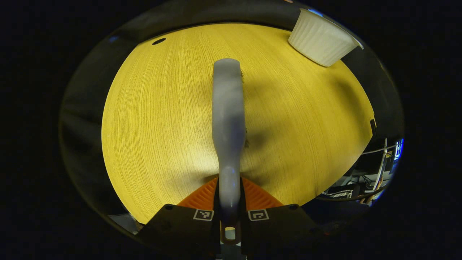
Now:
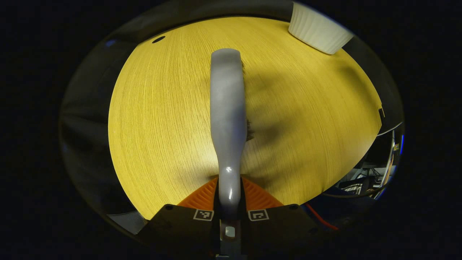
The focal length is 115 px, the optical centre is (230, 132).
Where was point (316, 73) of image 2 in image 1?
[310, 86]
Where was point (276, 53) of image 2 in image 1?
[274, 66]
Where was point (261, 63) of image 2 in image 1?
[258, 76]
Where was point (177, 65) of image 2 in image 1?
[175, 73]
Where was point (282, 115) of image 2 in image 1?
[275, 128]
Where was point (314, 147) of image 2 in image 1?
[304, 158]
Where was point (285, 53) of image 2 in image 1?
[282, 66]
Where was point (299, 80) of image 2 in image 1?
[294, 94]
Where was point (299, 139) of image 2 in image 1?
[290, 151]
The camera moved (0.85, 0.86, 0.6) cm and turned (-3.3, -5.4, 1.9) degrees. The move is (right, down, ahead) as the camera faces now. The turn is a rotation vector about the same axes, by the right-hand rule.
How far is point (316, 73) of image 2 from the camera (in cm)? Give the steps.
Same point in image 1: (310, 86)
Lens distortion: too large to triangulate
Depth ≈ 13.4 cm
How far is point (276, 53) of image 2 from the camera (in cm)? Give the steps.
Same point in image 1: (274, 66)
Lens distortion: too large to triangulate
Depth ≈ 14.0 cm
